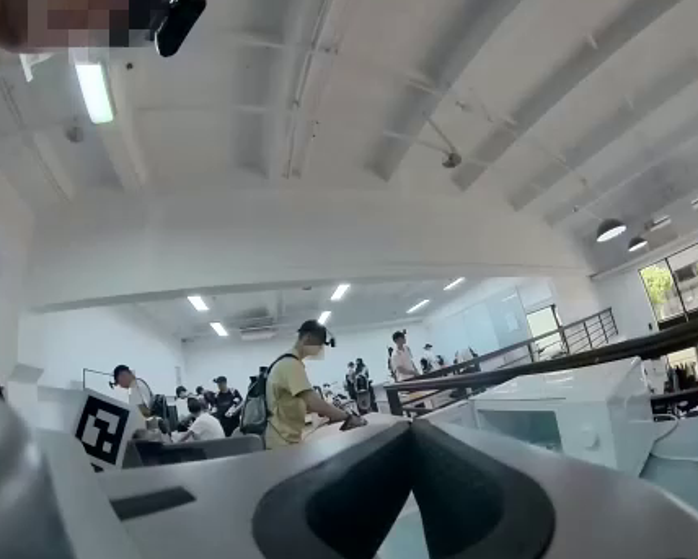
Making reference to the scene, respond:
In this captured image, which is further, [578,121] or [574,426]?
[578,121]

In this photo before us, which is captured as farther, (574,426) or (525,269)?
(525,269)

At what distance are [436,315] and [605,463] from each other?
5353mm

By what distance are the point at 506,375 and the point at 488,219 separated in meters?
3.68

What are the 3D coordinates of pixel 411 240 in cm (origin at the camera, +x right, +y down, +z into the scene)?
(80.0, -52.0, 312.2)

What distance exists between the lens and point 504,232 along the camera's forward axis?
3.81 meters

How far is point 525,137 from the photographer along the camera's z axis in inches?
106.32

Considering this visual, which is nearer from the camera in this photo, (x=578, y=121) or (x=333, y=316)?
(x=578, y=121)

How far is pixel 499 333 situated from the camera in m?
4.71

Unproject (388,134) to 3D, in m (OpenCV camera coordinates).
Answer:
(0.307, -1.322, 2.076)

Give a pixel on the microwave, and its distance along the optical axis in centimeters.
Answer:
(574, 413), 30.1 centimeters

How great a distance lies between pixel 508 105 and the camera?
7.838 ft

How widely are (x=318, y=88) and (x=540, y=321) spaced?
5.72 meters

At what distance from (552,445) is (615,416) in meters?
0.37

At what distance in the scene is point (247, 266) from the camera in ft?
8.09

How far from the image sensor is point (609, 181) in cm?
288.8

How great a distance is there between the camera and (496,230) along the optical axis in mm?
3749

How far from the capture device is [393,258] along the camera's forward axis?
9.671 feet
